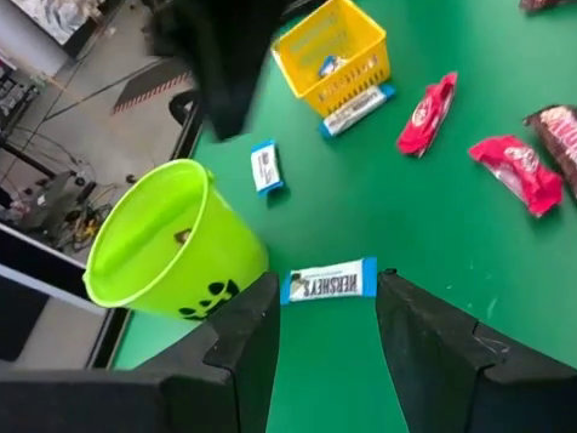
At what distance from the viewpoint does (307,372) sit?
31.7 cm

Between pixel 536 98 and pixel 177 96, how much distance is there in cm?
54.3

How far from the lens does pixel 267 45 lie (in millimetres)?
207

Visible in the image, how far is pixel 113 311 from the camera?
48.5 cm

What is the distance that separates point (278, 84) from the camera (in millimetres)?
580

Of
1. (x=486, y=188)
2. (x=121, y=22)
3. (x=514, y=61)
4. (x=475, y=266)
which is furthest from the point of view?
(x=121, y=22)

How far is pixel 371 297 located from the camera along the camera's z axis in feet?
1.051

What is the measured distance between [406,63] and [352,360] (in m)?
0.334

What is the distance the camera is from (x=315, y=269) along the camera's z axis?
0.356 m

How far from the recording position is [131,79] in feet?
13.099

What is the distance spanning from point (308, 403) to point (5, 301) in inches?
103.20

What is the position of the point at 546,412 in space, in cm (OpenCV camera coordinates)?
(3.0, 2.3, 4.4)

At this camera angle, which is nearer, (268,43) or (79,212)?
(268,43)

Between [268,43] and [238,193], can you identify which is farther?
[238,193]

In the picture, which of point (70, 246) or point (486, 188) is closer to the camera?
point (486, 188)

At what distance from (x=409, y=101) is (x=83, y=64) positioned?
240.50 inches

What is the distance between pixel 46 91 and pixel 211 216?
21.022ft

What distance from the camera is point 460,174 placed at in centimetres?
33.5

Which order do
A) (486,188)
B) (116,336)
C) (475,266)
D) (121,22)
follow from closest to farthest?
1. (475,266)
2. (486,188)
3. (116,336)
4. (121,22)

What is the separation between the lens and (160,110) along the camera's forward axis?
3.173 metres

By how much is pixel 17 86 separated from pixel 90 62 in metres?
1.062

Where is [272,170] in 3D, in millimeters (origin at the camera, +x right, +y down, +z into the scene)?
(-19, -54, 461)

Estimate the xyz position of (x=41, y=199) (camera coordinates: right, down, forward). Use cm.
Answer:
(-204.3, -14.0, 325.5)
